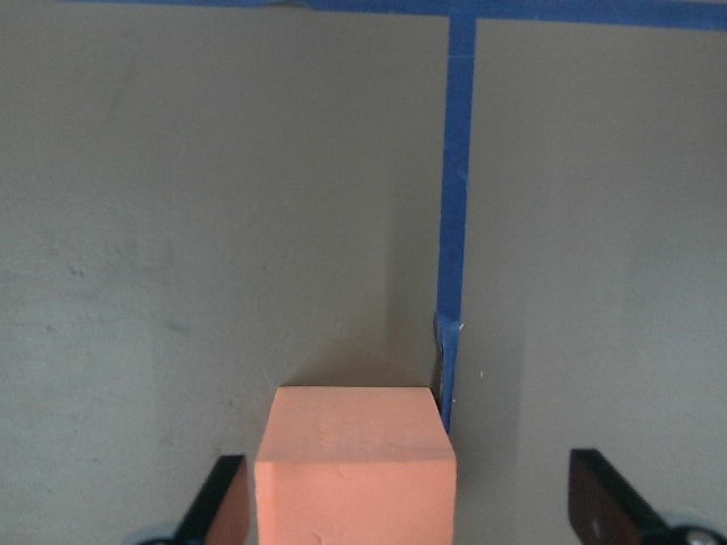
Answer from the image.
<question>How far into the scene is the spot at (452,357), counting from the camera in inches? Number only.</question>
<answer>8.3</answer>
<question>Point to the orange block.</question>
<answer>(354,469)</answer>
<question>Please report the distance between the lens and the spot at (250,335). Give it in inches. Number only.</question>
<answer>8.2</answer>
